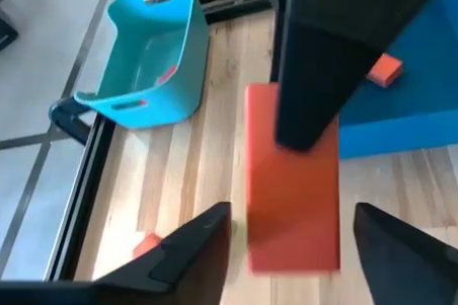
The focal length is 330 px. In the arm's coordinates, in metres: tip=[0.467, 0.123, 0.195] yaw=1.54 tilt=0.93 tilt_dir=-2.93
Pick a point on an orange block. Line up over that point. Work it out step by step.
Orange block: at (293, 196)
Going straight down, the gripper lands at: (298, 219)
Offset right in the picture ≈ 0.002 m
Offset up in the picture ≈ 0.002 m
Picture right, in the arm's axes = (cos(yaw), sin(yaw)) = (cos(1.54), sin(1.54)) = (0.031, 1.000)
Picture up, in the arm's axes = (-sin(yaw), cos(yaw)) = (-1.000, 0.031)
Move = offset right × picture right + offset up × picture up = 0.002 × (0.031, 1.000) + 0.002 × (-1.000, 0.031) = (-0.002, 0.002) m
Target = tip + move = (0.467, 0.123) + (-0.002, 0.002) = (0.465, 0.125) m
Distance to move = √((-0.002)² + 0.002²) = 0.003 m
Lined up before moving (within 0.02 m)? 0.003 < 0.02, so yes
